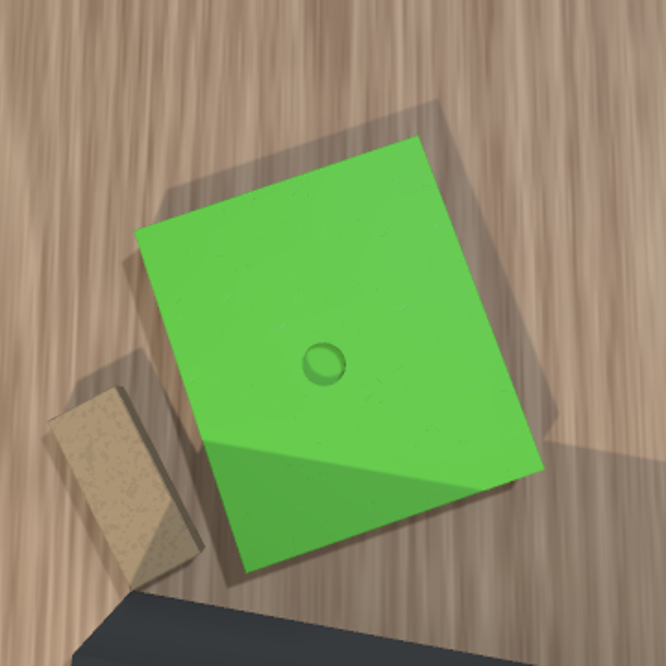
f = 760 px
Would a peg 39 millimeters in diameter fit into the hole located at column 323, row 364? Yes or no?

no

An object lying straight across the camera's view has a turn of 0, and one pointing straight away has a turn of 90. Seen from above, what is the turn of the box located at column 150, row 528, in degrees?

about 61 deg

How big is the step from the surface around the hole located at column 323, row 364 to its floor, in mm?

about 5 millimeters

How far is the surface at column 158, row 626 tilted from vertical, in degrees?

about 0 deg

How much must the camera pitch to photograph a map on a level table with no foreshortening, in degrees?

about 8 deg

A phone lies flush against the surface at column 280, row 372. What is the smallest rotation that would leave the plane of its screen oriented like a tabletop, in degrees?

about 0 deg

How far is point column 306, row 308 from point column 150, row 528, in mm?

about 125 millimeters

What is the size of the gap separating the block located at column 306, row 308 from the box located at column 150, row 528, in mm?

about 17 millimeters

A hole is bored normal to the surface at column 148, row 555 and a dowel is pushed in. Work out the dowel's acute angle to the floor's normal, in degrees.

about 0 deg

